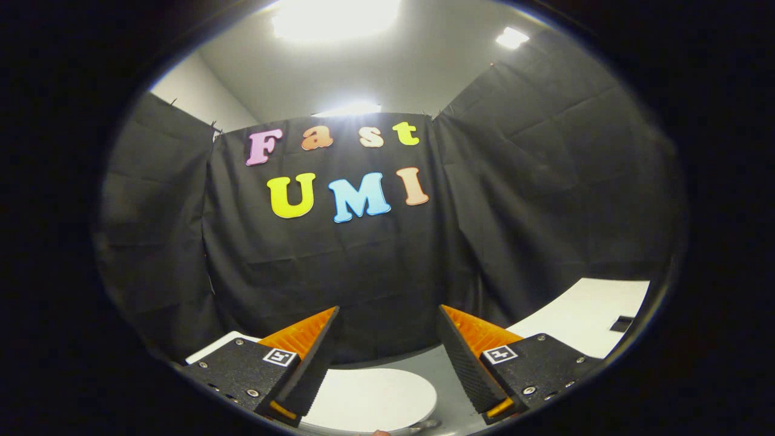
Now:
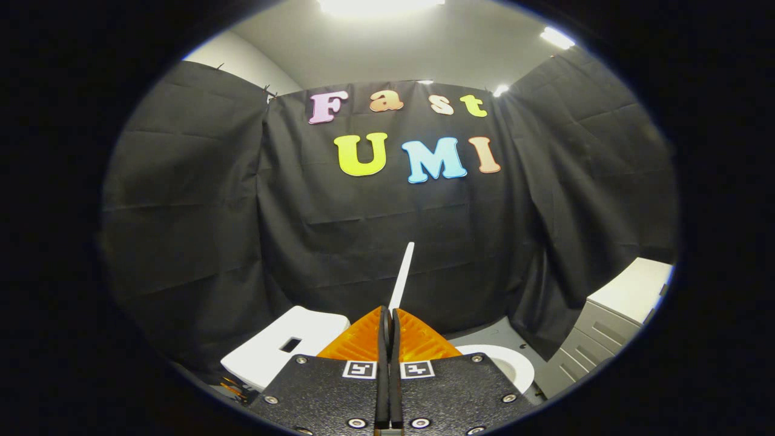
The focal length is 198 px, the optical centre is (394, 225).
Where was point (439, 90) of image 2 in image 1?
[372, 120]
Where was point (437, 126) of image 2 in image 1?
[365, 161]
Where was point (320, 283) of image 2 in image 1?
[264, 316]
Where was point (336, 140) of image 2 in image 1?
[269, 183]
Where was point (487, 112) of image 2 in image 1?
[419, 139]
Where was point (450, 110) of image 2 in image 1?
[380, 142]
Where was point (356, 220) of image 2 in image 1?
[288, 259]
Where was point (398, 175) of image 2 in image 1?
[324, 215]
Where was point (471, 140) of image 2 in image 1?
[398, 173]
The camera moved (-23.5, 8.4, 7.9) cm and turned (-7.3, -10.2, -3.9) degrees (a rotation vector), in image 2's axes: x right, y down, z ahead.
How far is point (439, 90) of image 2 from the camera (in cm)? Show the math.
Match in image 1: (372, 120)
Lens distortion: too large to triangulate
Depth by eye ≈ 119.6 cm
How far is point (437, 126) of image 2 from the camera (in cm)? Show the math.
Match in image 1: (365, 161)
Lens distortion: too large to triangulate
Depth by eye ≈ 117.8 cm
